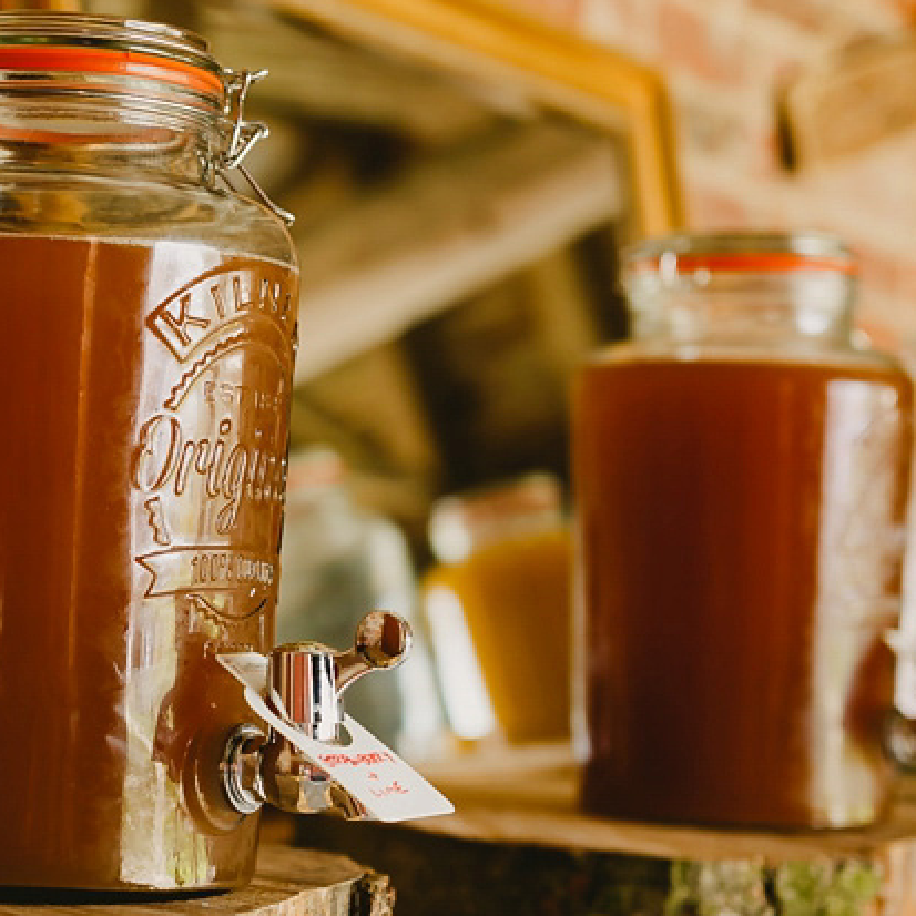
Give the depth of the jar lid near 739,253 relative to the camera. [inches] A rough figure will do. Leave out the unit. 53
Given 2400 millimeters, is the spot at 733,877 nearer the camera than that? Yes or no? Yes.
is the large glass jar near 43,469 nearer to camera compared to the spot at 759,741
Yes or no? Yes.
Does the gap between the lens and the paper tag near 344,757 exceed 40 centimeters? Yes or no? Yes.
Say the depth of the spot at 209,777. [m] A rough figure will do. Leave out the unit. 0.98
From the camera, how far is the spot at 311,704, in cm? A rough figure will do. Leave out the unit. 98
